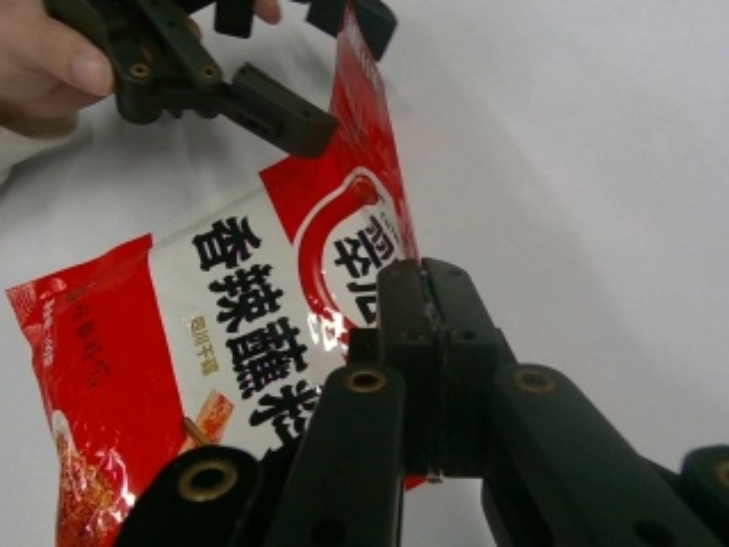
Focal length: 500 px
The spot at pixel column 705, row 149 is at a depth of 178 mm.
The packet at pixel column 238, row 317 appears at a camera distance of 193 mm.
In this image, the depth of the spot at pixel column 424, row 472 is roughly 82 mm.
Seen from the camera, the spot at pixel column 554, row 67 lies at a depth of 218 mm.
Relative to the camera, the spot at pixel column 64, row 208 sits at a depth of 272 mm.
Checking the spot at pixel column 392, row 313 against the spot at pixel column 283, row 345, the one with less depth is the spot at pixel column 392, row 313.
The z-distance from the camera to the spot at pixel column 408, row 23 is 262 mm.
